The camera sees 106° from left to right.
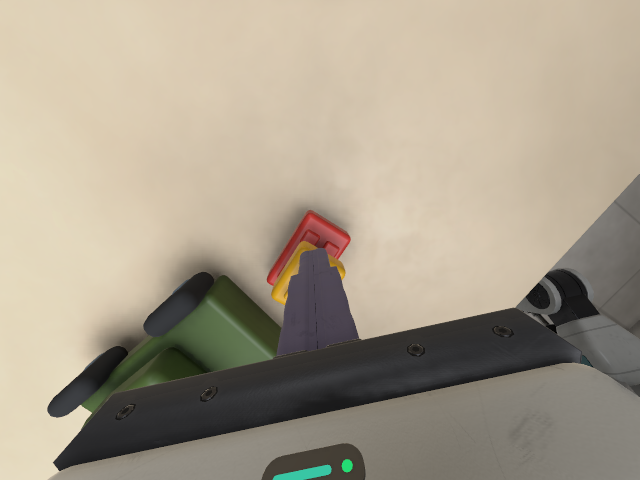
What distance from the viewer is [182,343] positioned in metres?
0.267

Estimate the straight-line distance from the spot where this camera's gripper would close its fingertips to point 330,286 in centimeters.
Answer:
7.4

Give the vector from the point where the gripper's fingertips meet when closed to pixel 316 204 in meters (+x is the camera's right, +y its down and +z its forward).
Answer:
(0.000, -0.062, 0.084)

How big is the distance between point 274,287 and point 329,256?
0.059m

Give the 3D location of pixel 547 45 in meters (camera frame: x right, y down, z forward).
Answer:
(0.241, -0.206, 0.257)

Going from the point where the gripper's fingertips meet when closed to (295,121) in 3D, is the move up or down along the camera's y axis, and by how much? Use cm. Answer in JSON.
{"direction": "up", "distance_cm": 14.9}

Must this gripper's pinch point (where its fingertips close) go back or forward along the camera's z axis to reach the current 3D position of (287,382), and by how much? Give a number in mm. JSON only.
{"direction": "back", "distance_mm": 142}

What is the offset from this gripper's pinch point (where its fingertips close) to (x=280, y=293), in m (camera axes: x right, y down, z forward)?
(-0.032, 0.029, 0.013)

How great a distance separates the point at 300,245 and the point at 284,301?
54mm

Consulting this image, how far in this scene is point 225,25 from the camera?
0.782 ft

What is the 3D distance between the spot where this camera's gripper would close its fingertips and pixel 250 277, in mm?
140

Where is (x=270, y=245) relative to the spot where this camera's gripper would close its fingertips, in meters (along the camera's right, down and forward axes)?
(-0.058, -0.012, 0.096)

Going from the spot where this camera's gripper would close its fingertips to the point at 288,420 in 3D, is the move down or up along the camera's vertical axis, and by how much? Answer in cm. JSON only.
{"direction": "down", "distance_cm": 2.4}

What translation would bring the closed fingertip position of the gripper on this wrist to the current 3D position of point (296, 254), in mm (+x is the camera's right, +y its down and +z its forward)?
(-17, -6, 7)

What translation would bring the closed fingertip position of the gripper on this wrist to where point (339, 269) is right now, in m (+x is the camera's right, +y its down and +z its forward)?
(0.021, 0.007, 0.011)

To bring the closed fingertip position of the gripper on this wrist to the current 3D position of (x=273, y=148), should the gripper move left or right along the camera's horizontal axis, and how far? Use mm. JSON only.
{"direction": "left", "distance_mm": 48}

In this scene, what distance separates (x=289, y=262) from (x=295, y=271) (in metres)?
0.012

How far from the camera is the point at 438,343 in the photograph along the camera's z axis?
6.7cm

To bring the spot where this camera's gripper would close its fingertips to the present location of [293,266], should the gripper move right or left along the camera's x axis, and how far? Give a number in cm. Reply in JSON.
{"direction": "left", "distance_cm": 2.0}

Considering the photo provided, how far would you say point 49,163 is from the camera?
0.265 meters
